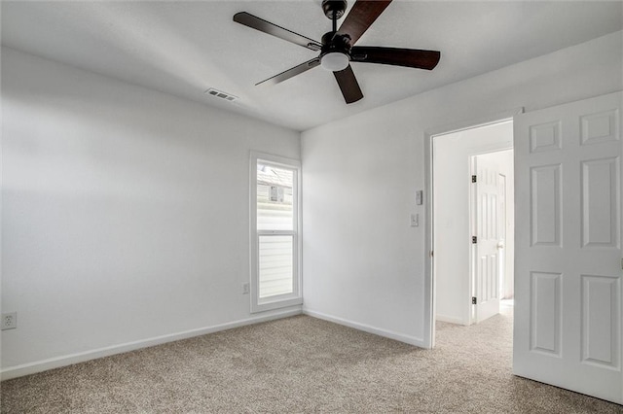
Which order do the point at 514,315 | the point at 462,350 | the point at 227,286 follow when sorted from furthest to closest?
the point at 227,286
the point at 462,350
the point at 514,315

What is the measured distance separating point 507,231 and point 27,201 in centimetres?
608

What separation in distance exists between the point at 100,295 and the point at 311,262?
231 cm

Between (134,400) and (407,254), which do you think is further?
(407,254)

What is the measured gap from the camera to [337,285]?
4.00 meters

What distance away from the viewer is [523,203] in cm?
257

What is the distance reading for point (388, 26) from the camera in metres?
2.21

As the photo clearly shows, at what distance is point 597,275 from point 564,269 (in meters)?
0.18

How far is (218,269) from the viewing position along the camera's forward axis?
3646 millimetres

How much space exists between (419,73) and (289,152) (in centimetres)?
202

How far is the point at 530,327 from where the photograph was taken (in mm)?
2492

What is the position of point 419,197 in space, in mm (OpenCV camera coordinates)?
(1028, -88, 3238)

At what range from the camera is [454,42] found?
238 cm

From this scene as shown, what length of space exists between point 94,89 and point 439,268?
4089 millimetres

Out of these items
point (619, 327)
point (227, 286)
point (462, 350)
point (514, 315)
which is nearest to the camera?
point (619, 327)

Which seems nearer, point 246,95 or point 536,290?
point 536,290

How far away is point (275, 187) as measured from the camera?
429 centimetres

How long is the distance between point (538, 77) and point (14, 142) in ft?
13.0

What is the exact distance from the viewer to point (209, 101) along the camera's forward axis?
11.6 ft

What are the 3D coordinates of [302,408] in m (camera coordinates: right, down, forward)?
(-0.06, 1.24, 2.07)

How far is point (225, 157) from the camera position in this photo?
375 cm

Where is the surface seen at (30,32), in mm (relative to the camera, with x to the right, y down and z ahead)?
(-1925, -1197, 2322)

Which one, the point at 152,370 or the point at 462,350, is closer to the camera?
the point at 152,370
